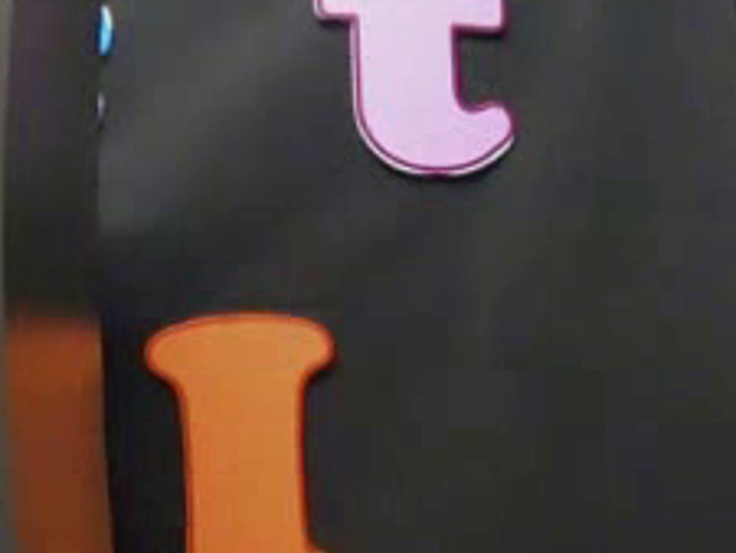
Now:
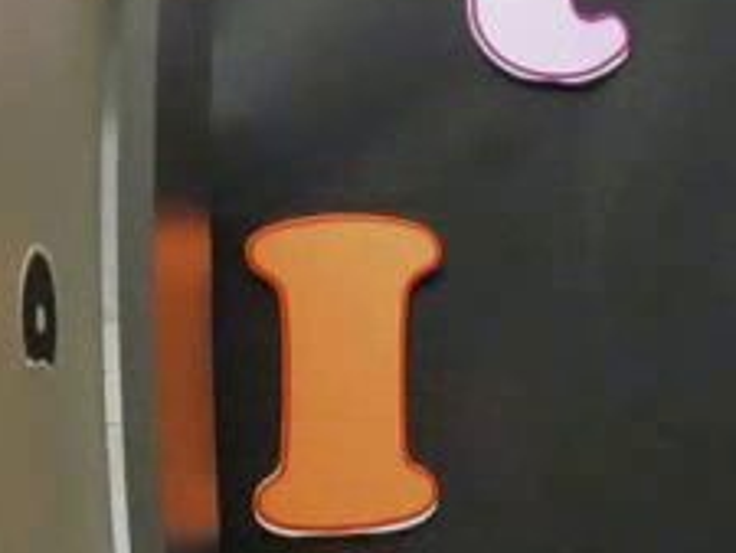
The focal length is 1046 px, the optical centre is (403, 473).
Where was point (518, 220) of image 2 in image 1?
[410, 311]
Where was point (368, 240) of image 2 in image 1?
[261, 338]
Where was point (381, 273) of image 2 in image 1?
[275, 369]
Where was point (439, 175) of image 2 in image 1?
[331, 271]
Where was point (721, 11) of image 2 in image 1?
[605, 93]
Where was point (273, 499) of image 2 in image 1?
out of view
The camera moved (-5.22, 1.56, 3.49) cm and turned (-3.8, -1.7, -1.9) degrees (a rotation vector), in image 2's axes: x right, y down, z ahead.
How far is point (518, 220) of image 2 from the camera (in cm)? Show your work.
Same point in image 1: (410, 311)
Lens distortion: too large to triangulate
Estimated depth ~ 72.5 cm
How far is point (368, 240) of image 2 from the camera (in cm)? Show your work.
Same point in image 1: (261, 338)
Lens distortion: too large to triangulate
Estimated depth ~ 71.2 cm
